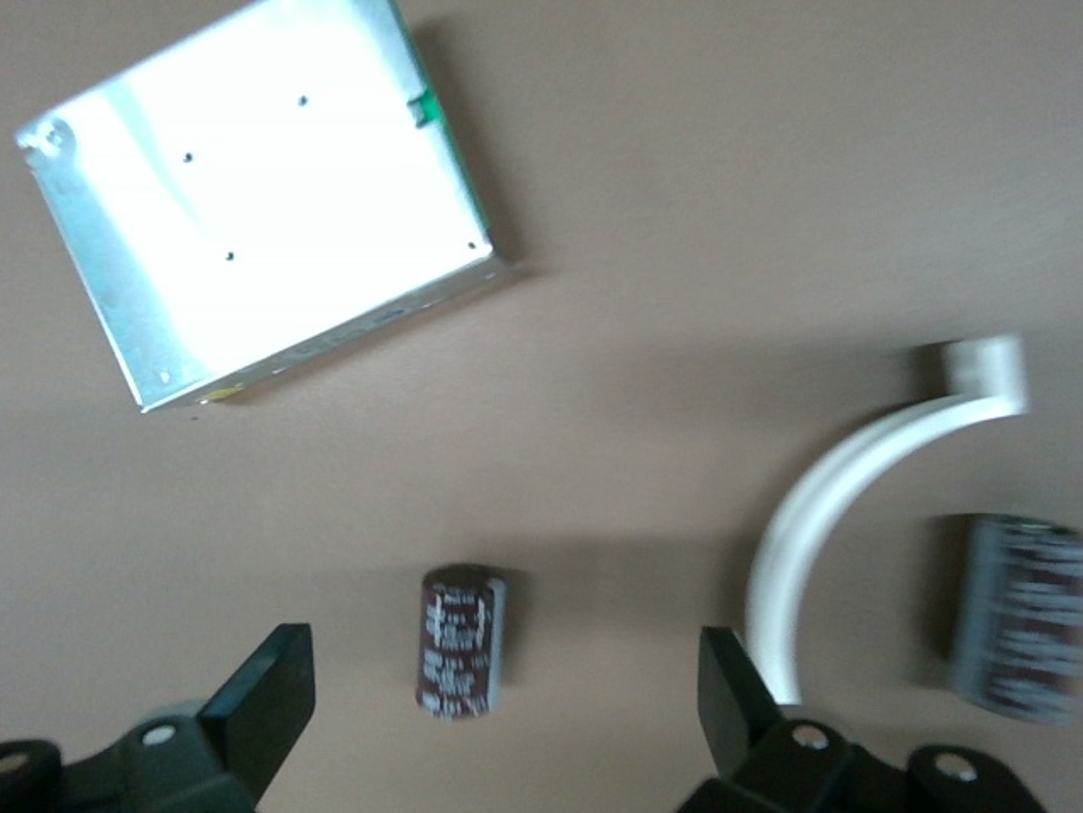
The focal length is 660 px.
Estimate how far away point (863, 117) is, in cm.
22.0
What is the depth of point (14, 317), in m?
0.258
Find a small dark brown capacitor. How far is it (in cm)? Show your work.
Position in the image: (461, 641)
Edge pixels: (458, 719), (465, 564)
Apparent size = √((465 − 458)² + (719 − 564)²) = 155 px
True size ≈ 5.4 cm
Depth = focal length × true size ÷ apparent size = 660 × 5.4 ÷ 155 = 23.0 cm
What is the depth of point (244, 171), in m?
0.205
